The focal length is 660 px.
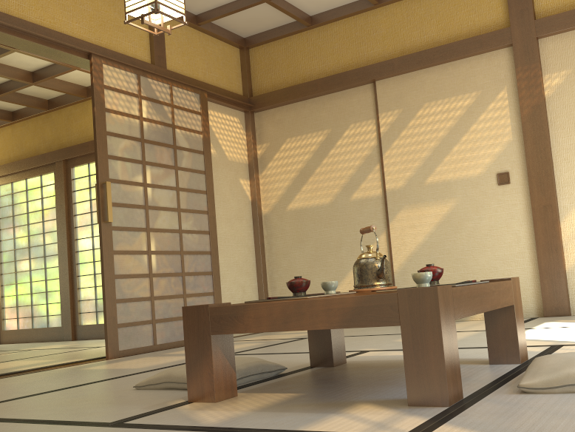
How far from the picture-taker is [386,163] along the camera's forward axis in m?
5.93

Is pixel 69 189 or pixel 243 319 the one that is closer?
pixel 243 319

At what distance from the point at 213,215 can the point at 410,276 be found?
6.05 feet

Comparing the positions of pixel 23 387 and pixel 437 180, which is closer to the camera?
pixel 23 387

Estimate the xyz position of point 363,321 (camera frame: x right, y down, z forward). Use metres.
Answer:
(0.24, 0.33, 2.04)

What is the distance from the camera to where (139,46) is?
5.58 m

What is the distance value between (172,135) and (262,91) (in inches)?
56.3

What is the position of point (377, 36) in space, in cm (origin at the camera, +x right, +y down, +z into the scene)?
(83, -165, 604)

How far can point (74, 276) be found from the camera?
26.6 ft

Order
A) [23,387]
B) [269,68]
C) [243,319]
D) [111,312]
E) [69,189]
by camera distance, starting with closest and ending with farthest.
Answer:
1. [243,319]
2. [23,387]
3. [111,312]
4. [269,68]
5. [69,189]

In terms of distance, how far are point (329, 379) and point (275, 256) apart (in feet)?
12.9

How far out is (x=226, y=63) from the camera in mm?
6595

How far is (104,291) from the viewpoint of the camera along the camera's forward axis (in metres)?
4.79

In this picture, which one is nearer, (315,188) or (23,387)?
(23,387)

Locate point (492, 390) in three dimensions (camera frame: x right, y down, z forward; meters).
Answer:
(0.66, 0.56, 2.07)

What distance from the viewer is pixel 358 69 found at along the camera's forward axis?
238 inches

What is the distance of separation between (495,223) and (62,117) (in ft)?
18.4

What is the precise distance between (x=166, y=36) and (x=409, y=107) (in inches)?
88.6

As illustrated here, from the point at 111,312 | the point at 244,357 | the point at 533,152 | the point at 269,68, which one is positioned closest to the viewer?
the point at 244,357

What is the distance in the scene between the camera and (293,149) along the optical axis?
652 cm

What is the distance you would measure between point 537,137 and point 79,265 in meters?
5.56

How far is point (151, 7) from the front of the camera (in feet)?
11.2

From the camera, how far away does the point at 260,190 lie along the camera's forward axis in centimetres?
668
